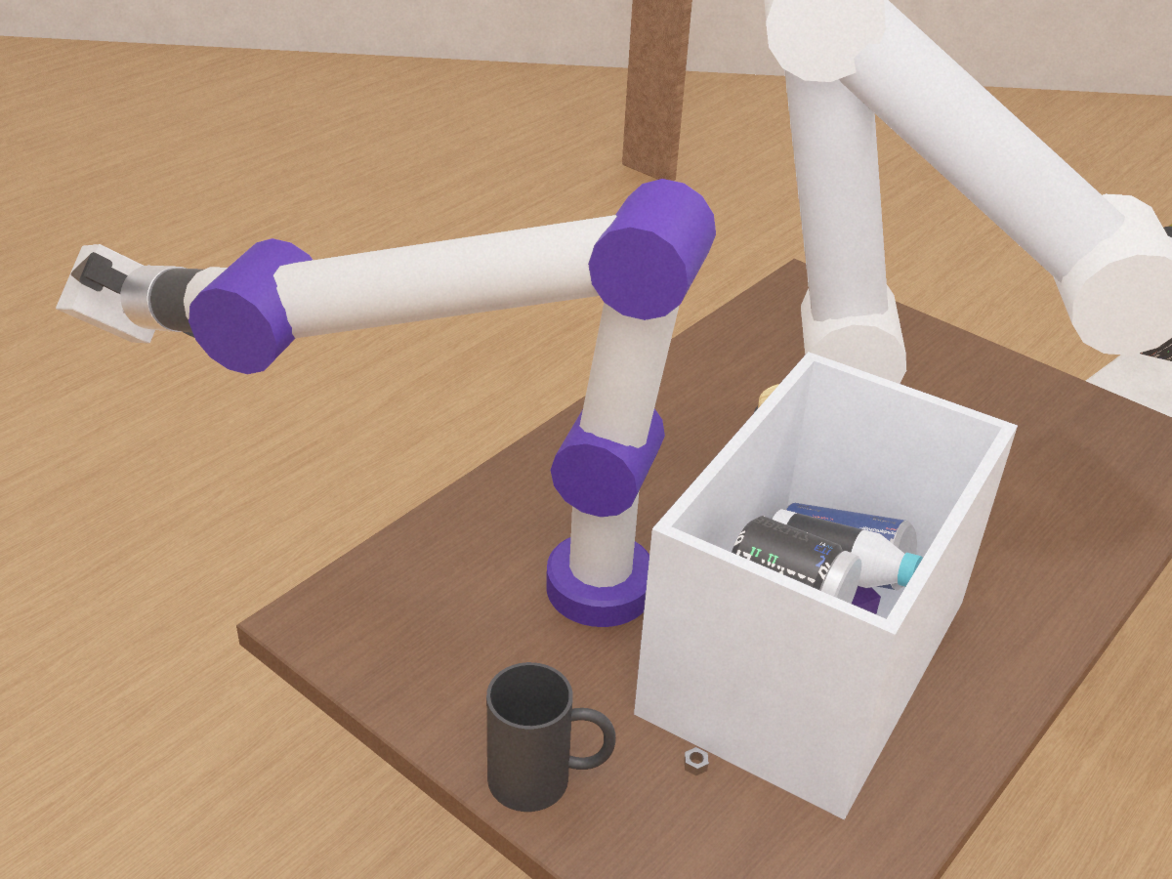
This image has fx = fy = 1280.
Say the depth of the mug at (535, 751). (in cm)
around 99.9 centimetres
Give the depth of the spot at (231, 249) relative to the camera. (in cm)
around 317.9 centimetres
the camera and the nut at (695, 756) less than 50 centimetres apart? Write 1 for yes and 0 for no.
0
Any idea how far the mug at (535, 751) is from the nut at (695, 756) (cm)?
around 16.5 centimetres
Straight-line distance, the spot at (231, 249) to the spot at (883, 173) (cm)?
around 182.5 centimetres
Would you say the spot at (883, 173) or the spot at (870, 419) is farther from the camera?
the spot at (883, 173)
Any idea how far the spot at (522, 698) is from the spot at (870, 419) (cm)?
around 41.6 centimetres
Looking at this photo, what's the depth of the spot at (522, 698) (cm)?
around 105.7 centimetres
